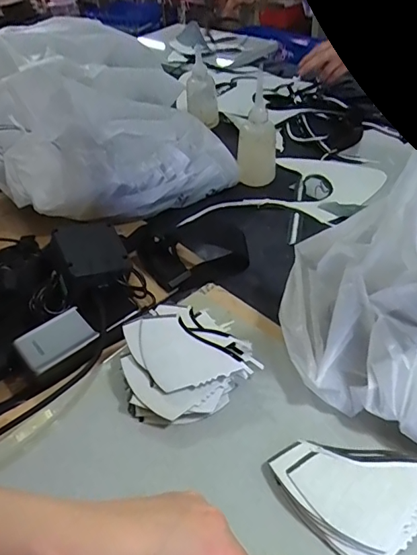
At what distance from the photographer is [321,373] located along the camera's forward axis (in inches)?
14.16

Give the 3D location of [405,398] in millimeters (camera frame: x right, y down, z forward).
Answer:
(149, 91, 332)

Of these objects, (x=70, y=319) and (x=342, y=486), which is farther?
(x=70, y=319)

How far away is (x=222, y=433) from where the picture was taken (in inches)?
14.36

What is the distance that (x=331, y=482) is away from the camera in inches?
12.43

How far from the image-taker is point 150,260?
0.58 meters

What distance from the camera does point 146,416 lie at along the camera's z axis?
37.4 centimetres

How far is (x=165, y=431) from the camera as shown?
37.0 cm

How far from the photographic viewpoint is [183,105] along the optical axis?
0.94 m

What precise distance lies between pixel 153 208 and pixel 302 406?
1.220ft

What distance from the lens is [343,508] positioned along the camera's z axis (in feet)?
0.99

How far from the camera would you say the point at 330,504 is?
1.001 feet

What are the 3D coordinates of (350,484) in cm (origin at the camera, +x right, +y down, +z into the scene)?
(10.2, 14.8, 31.4)

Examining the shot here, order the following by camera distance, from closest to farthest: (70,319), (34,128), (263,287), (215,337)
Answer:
(215,337) → (70,319) → (263,287) → (34,128)

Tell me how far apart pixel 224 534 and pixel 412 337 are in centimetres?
20.2

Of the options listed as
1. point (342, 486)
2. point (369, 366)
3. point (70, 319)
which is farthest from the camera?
point (70, 319)

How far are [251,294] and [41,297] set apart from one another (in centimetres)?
24.3

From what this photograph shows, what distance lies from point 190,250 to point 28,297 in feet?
0.72

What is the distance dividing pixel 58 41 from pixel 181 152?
0.40 meters

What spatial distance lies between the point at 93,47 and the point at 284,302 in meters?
0.73

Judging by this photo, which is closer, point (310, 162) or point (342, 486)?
point (342, 486)

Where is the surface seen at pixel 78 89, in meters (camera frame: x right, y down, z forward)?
(-0.187, -0.271, 0.631)

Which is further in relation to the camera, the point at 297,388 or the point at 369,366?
the point at 297,388
